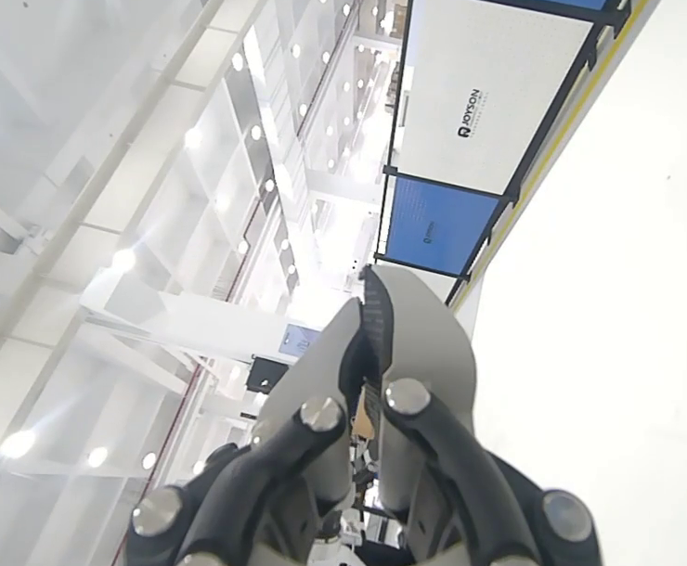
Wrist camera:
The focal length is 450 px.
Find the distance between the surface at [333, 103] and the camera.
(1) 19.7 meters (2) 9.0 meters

(2)

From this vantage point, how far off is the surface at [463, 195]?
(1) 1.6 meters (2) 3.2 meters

(2)

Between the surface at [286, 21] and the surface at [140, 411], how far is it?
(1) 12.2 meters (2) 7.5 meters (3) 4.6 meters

(2)

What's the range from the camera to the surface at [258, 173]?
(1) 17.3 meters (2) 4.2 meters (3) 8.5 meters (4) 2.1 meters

(3)

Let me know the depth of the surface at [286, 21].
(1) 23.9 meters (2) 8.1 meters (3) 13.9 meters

(2)

